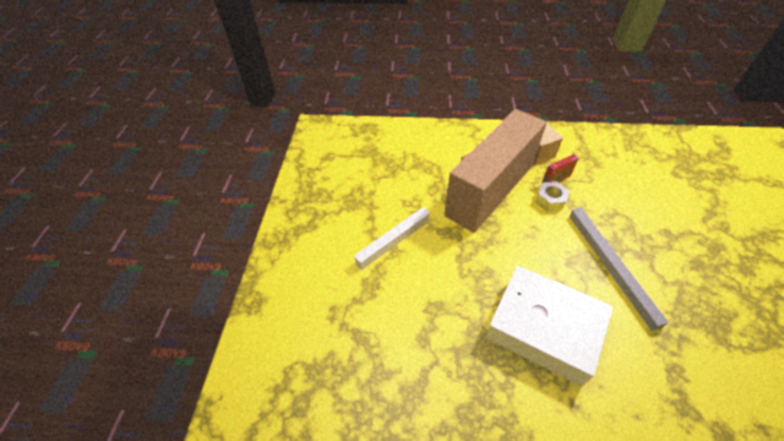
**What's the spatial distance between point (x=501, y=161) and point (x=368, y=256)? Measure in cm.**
21

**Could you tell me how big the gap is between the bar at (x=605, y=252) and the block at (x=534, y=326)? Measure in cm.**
5

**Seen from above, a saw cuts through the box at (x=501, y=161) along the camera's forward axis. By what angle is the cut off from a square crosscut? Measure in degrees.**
50

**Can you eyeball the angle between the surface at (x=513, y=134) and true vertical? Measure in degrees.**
90

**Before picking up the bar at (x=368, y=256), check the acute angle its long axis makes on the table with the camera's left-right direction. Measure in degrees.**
41

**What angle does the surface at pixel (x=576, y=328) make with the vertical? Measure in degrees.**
90

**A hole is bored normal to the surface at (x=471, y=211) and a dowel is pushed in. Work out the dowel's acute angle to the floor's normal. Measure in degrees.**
90

